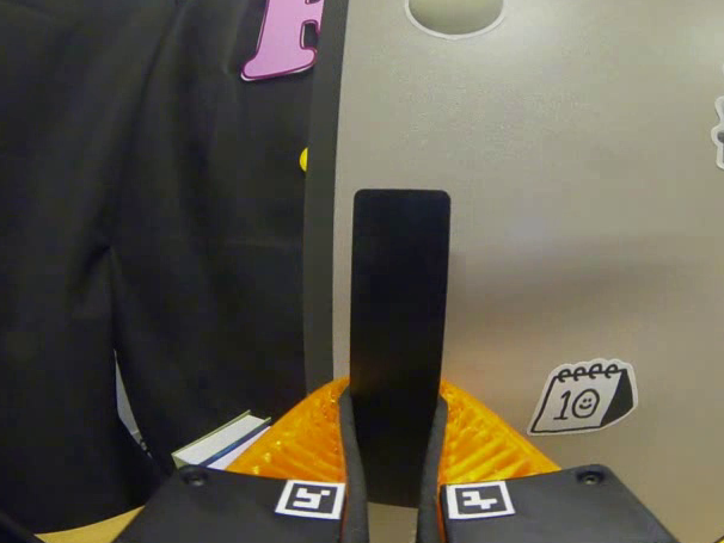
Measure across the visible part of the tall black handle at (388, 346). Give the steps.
Actual size ~ 3.0 cm
Edge pixels: (350, 345), (443, 349)
Size in the image = sqrt((443 - 350)**2 + (349 - 345)**2) = 93 px
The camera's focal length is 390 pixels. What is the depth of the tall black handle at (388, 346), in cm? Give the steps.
Depth = focal length * actual size / size in the image = 390 * 3.0 / 93 = 12.6 cm
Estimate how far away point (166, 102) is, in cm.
73.0
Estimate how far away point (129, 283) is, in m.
0.709
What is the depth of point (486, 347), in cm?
14.2
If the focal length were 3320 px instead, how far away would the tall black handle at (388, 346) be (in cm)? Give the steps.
Depth = focal length * actual size / size in the image = 3320 * 3.0 / 93 = 107.1 cm
